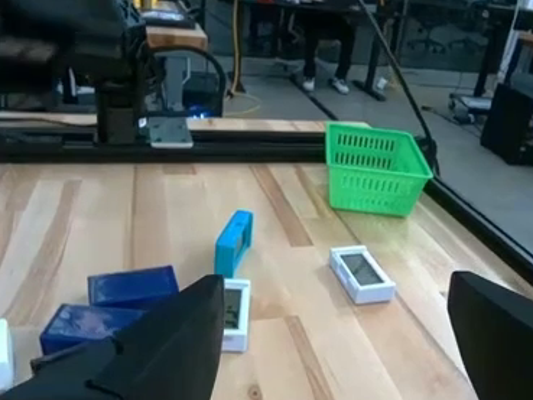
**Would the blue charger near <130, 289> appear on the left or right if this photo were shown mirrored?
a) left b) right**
b

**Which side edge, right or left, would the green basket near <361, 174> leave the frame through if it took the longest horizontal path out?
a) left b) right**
a

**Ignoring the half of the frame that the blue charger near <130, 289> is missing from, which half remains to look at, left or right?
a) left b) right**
a

